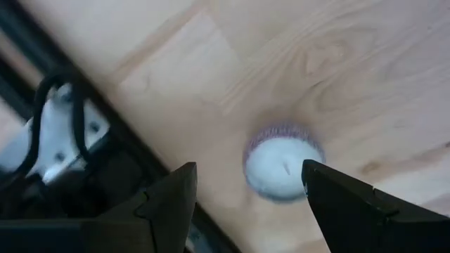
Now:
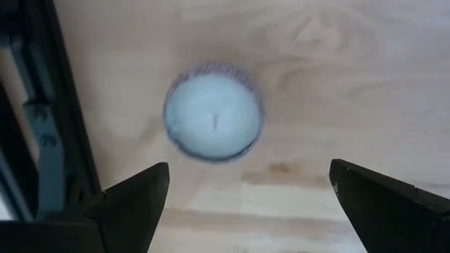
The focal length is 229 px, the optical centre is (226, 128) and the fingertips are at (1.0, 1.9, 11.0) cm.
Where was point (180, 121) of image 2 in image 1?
[262, 183]
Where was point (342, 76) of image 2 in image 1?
[367, 69]
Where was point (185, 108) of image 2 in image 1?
[261, 171]
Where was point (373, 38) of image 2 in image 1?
[370, 27]
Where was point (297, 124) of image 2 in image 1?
[357, 126]
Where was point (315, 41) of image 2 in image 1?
[322, 63]
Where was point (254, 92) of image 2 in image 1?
[298, 135]
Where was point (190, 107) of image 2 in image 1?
[263, 169]
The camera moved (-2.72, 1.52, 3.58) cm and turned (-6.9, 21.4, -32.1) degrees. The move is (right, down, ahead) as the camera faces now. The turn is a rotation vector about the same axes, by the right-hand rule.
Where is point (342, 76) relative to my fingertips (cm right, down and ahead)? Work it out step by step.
Match in image 1: (367, 69)
Lens distortion: small
With the camera's turn undone = (367, 69) rotated by (6.9, -21.4, 32.1) degrees = (287, 104)
Parallax in x = 287 - 342 = -55 px
Pixels from centre = 287 - 226 = 61 px
Depth = (focal length × move right - pixels from centre × move ahead) / parallax = (229 × (-2.72) - 61 × 3.58) / (-55) = (-622.88 - 218.38) / (-55) = -841.26 / (-55) = 15.3 cm
Right of the camera = (x - centre x) × depth / focal length = (342 - 226) × 15.3 / 229 = 7.8 cm
Down from the camera = (y - centre y) × depth / focal length = (76 - 128) × 15.3 / 229 = -3.5 cm
Offset = (right, down, depth) - fingertips = (7.8, -3.5, 15.3) - (1.0, 1.9, 11.0) = (6.8, -5.4, 4.3) cm
Between the fingers? no
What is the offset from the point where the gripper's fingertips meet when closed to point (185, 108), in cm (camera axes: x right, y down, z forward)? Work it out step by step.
Match in image 1: (261, 171)
Lens distortion: small
With the camera's turn undone = (261, 171) rotated by (6.9, -21.4, 32.1) degrees = (158, 133)
Parallax in x = 158 - 185 = -27 px
Pixels from centre = 158 - 226 = -68 px
Depth = (focal length × move right - pixels from centre × move ahead) / parallax = (229 × (-2.72) - (-68) × 3.58) / (-27) = (-622.88 - (-243.44)) / (-27) = -379.44 / (-27) = 14.1 cm
Right of the camera = (x - centre x) × depth / focal length = (185 - 226) × 14.1 / 229 = -2.5 cm
Down from the camera = (y - centre y) × depth / focal length = (108 - 128) × 14.1 / 229 = -1.2 cm
Offset = (right, down, depth) - fingertips = (-2.5, -1.2, 14.1) - (1.0, 1.9, 11.0) = (-3.5, -3.1, 3.1) cm
Between the fingers? no
